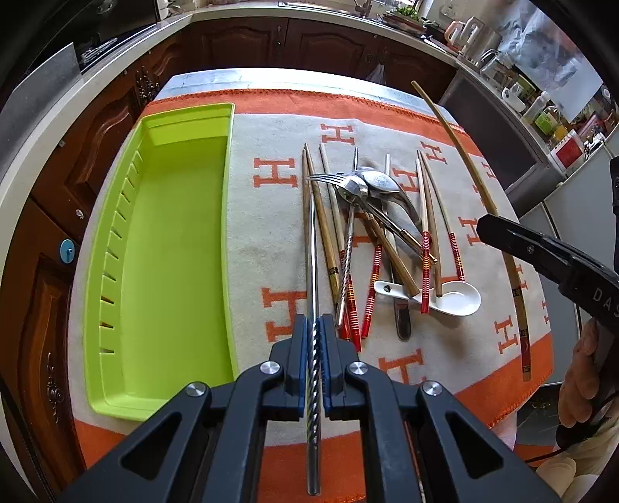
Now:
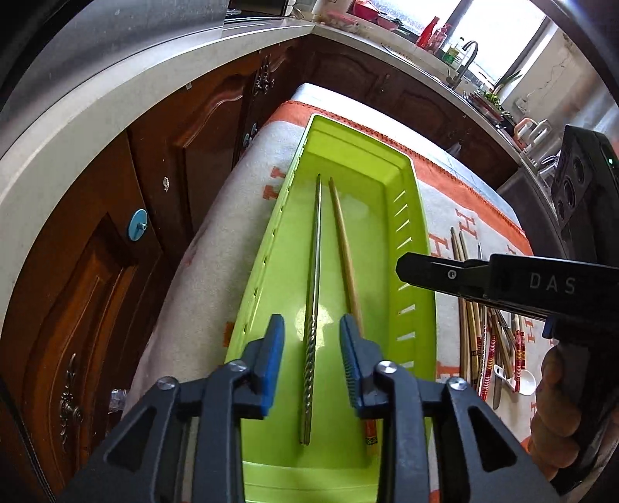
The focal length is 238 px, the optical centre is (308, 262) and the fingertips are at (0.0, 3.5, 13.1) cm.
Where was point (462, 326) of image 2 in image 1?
[309, 242]
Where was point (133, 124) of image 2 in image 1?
[32, 191]
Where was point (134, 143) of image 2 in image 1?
[40, 201]
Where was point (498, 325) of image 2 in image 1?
[384, 231]
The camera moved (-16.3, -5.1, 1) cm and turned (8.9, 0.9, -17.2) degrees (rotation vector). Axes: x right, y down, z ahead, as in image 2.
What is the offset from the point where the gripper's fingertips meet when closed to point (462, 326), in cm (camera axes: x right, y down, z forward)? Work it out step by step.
Same point in image 1: (309, 242)
Lens distortion: too large to triangulate
Depth ≈ 20.1 cm
Right of the camera ≈ 15.9 cm
Down from the camera ≈ 6.5 cm
Offset = (right, down, depth) - fingertips = (15.9, 6.5, 20.1) - (0.0, 3.5, 13.1) = (15.9, 3.0, 7.0) cm
Would the fingertips close on that exact spot? no
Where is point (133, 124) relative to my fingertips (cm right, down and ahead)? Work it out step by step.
Same point in image 1: (32, 191)
Lens distortion: too large to triangulate
Depth ≈ 13.4 cm
Right of the camera ≈ -14.7 cm
Down from the camera ≈ -11.6 cm
Offset = (right, down, depth) - fingertips = (-14.7, -11.6, 13.4) - (0.0, 3.5, 13.1) = (-14.7, -15.1, 0.3) cm
Would the fingertips close on that exact spot? no
